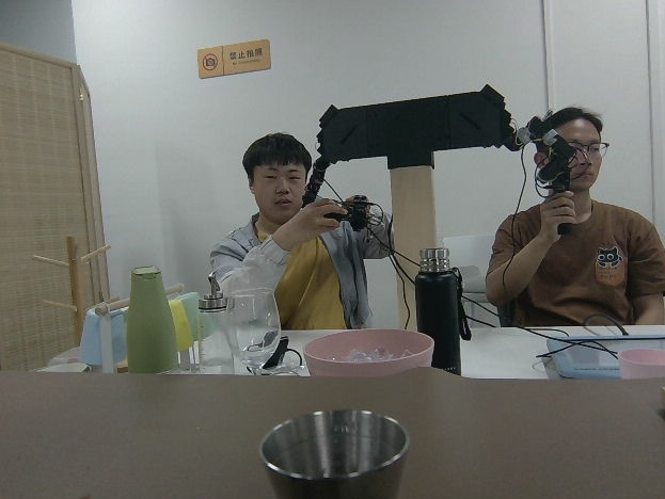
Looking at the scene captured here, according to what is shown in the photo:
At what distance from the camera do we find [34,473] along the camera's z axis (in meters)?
0.39

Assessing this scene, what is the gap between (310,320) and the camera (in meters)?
1.41

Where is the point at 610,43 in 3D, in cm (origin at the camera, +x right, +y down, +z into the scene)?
(123.3, -91.8, 219.6)

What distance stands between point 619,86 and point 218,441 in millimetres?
2414

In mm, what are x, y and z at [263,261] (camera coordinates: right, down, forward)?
(-166, 29, 1186)

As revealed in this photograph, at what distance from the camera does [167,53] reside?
267.6 centimetres

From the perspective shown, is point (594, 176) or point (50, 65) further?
point (50, 65)

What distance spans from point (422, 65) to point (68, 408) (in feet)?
7.42

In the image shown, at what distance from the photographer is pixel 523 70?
229.7cm

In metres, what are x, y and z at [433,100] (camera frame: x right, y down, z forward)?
(0.225, -0.330, 1.101)

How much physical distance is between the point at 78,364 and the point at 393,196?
72.9 cm

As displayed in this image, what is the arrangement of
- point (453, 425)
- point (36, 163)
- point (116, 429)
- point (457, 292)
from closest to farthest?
point (453, 425) → point (116, 429) → point (457, 292) → point (36, 163)

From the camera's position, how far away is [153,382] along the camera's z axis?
1.991ft

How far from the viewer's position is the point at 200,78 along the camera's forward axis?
2.64 meters

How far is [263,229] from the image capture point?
148.9cm

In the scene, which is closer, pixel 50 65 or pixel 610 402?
pixel 610 402

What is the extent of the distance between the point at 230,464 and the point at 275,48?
2479mm

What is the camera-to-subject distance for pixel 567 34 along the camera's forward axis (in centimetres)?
223.4

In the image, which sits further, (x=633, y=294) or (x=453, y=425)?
(x=633, y=294)

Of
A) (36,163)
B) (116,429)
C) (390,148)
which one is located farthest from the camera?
(36,163)

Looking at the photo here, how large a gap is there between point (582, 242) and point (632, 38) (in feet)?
4.34

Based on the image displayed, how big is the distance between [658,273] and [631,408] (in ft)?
3.76

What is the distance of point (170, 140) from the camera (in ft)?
8.88
